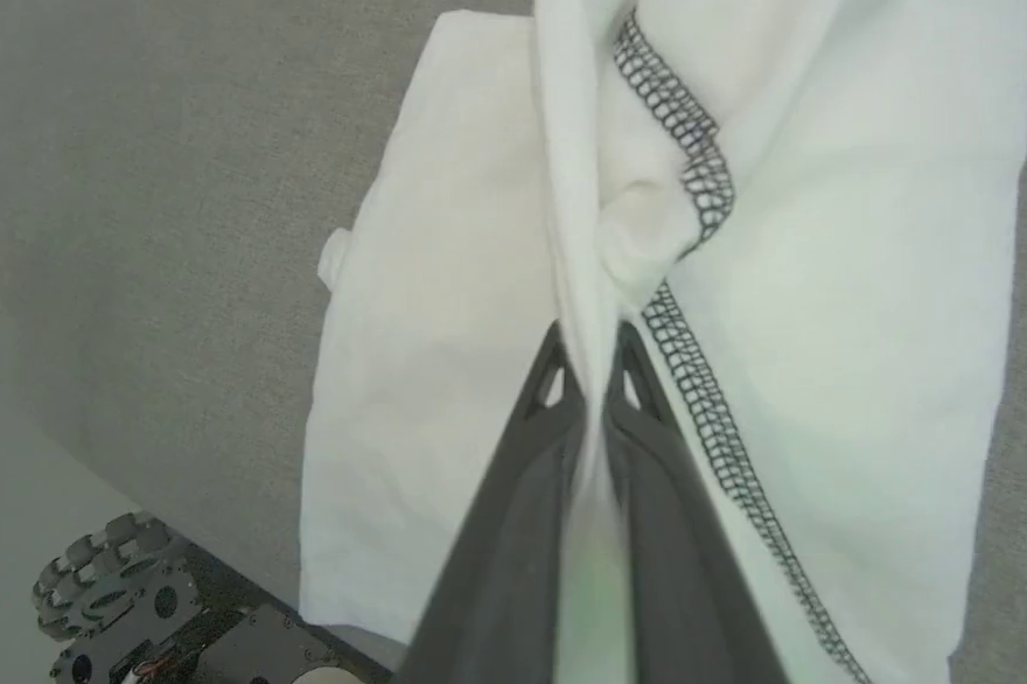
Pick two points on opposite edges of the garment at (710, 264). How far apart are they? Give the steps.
Real span ≈ 22.2 cm
Endpoints: (360, 212), (1007, 309)
Apparent span = √((1007 − 360)² + (309 − 212)²) = 654 px
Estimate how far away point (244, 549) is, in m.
0.224
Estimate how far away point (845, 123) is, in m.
0.168
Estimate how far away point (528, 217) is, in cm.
20.4
